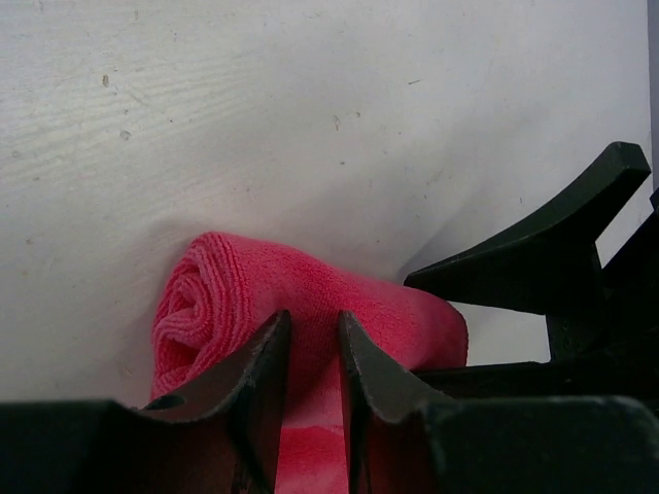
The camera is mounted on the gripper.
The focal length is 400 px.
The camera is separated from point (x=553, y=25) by 32 centimeters.
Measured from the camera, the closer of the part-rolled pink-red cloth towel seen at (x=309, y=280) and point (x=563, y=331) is the part-rolled pink-red cloth towel seen at (x=309, y=280).
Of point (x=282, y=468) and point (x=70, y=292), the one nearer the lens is point (x=70, y=292).
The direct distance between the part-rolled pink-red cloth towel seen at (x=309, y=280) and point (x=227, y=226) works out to 5 centimeters.
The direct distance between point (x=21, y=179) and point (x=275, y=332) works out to 10 centimeters.
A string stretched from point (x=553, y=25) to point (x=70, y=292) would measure 38 centimeters.
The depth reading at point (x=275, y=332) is 12 centimeters.
